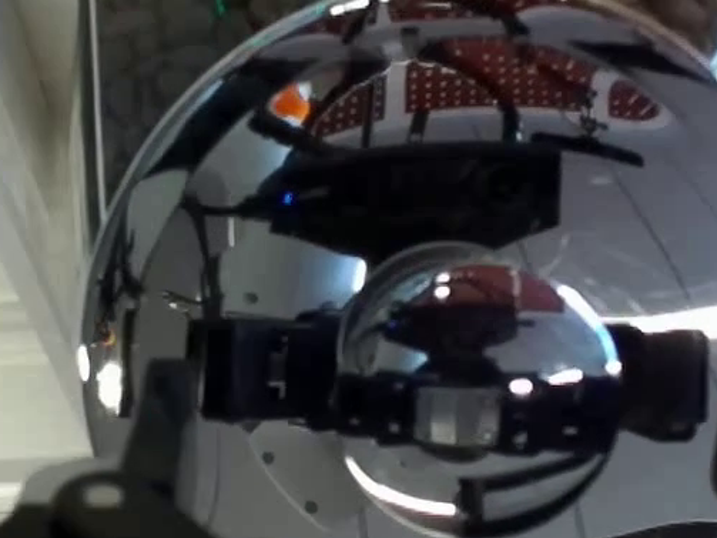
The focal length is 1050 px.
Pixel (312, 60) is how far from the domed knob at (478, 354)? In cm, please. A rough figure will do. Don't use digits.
six centimetres
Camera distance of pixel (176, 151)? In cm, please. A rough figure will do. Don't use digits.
eighteen centimetres
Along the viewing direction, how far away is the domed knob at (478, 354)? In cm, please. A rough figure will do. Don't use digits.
seventeen centimetres
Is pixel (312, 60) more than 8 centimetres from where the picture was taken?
yes
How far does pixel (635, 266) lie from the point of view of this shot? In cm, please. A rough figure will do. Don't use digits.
seventeen centimetres
